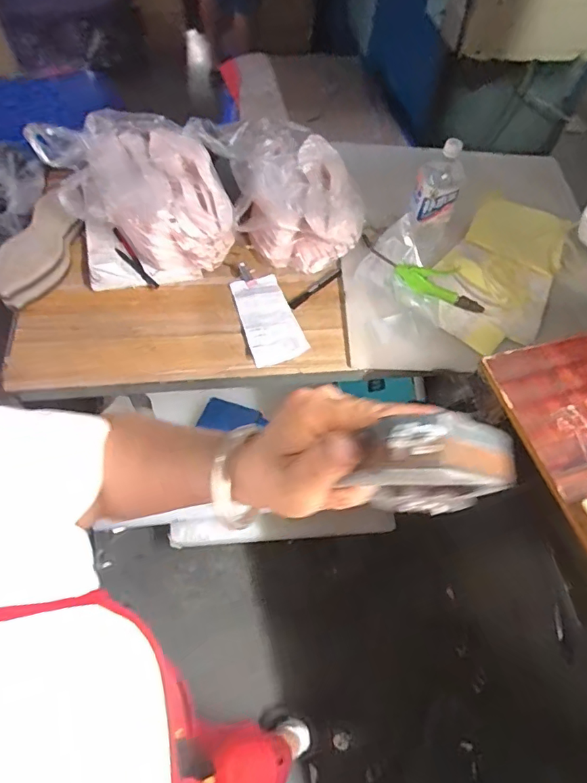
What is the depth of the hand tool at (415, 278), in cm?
95.0
